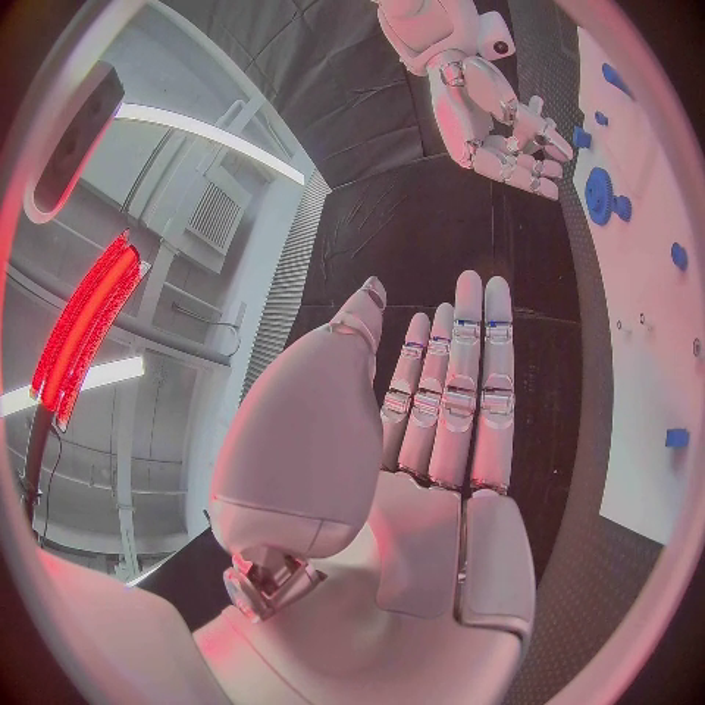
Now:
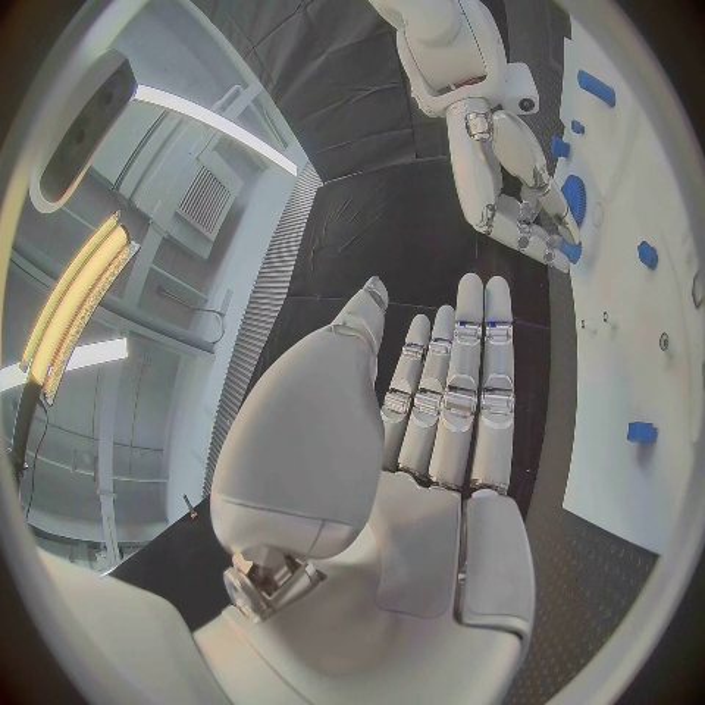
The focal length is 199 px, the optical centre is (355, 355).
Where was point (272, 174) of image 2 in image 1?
[279, 184]
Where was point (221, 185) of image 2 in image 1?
[229, 200]
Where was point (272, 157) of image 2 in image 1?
[278, 168]
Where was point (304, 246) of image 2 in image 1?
[316, 254]
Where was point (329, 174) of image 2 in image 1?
[337, 180]
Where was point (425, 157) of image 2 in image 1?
[432, 155]
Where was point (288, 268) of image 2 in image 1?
[301, 277]
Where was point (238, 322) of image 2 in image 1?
[253, 334]
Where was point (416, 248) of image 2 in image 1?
[430, 249]
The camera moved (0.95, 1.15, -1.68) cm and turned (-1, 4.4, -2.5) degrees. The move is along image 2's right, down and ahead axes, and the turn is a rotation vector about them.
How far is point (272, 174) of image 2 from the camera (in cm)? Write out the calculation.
Match in image 1: (279, 184)
Lens distortion: too large to triangulate
Estimated depth: about 173.5 cm
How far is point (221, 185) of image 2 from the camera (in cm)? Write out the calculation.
Match in image 1: (229, 200)
Lens distortion: too large to triangulate
Estimated depth: about 146.2 cm
